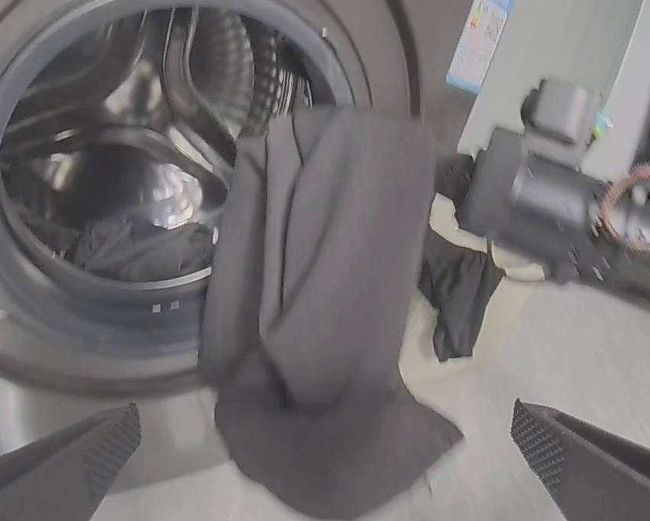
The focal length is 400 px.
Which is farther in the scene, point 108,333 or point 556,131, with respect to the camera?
point 108,333

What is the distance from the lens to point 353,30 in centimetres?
28.2

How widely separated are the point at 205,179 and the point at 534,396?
3.040ft

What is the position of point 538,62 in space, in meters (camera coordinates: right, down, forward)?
(0.841, -0.751, 1.317)

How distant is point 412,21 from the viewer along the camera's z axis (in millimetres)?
293

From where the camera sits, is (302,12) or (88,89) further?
(88,89)

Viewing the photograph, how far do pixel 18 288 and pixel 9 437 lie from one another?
19.1cm

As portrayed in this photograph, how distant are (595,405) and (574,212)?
1.097m

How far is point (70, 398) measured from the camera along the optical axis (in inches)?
13.17

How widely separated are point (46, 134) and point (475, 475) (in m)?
0.903

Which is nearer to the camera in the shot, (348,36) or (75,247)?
(348,36)

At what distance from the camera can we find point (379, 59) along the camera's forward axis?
311 millimetres

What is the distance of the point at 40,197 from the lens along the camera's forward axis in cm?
49.6

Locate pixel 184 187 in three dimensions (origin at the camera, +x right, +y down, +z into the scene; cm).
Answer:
(-22.9, -11.5, 61.7)

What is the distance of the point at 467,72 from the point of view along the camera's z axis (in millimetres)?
363

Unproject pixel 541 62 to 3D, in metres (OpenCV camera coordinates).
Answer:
(0.869, -0.762, 1.334)

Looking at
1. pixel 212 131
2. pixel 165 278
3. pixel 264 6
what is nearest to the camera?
pixel 264 6

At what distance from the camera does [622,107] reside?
186.2 centimetres

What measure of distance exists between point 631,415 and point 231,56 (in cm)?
134.3

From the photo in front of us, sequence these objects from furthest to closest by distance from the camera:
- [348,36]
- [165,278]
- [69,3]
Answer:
1. [165,278]
2. [348,36]
3. [69,3]

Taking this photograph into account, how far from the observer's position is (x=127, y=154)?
53.2 centimetres

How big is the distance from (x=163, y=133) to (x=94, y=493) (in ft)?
1.764

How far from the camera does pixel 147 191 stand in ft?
1.925
